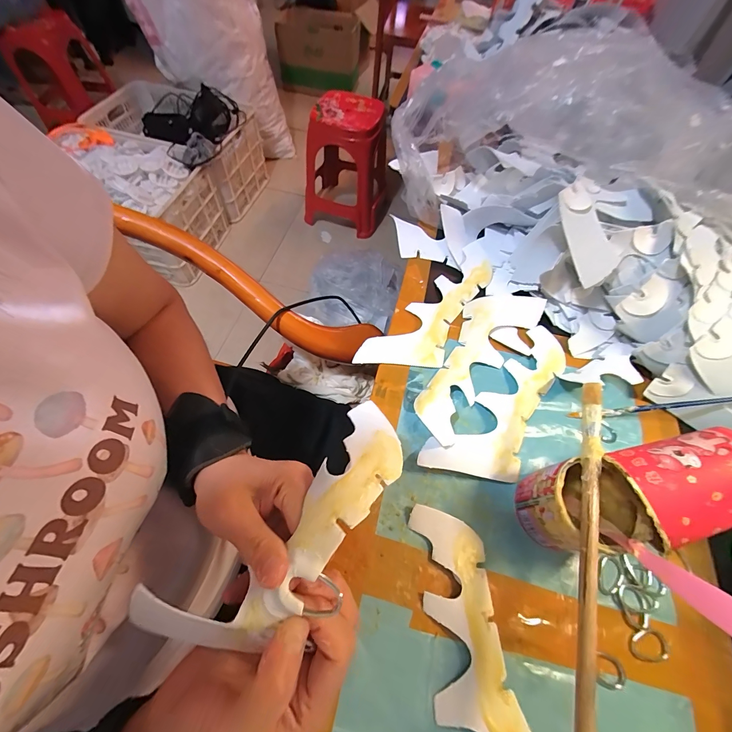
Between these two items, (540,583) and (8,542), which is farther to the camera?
(540,583)

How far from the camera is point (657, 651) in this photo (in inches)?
9.44

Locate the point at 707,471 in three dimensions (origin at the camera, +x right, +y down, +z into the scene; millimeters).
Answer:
(207, 64, 196)

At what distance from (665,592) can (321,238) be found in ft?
5.025

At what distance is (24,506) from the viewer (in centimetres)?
15.6

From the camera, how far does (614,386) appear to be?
34.3cm

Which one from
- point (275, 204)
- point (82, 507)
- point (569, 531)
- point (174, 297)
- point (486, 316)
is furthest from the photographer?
point (275, 204)

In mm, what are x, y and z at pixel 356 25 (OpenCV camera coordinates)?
(-45, -1664, 1584)

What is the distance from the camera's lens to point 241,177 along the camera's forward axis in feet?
4.495

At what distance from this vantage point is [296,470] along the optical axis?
8.45 inches

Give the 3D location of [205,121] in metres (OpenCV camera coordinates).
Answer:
(-0.597, -0.907, 1.203)

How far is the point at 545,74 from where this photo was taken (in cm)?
30.7

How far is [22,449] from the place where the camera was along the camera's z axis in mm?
156

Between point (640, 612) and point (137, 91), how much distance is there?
201.8cm

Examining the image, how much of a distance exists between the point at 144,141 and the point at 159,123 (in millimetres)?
84

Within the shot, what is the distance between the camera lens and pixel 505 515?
0.924 feet

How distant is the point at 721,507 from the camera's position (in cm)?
19.2

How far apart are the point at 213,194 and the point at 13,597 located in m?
1.427

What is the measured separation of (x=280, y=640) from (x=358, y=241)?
1.498 m

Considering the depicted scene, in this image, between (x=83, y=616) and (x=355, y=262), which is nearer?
(x=83, y=616)

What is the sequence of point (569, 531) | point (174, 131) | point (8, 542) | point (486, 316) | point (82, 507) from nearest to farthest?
point (8, 542) → point (82, 507) → point (569, 531) → point (486, 316) → point (174, 131)

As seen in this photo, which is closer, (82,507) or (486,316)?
(82,507)

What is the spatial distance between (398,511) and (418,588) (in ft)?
0.186
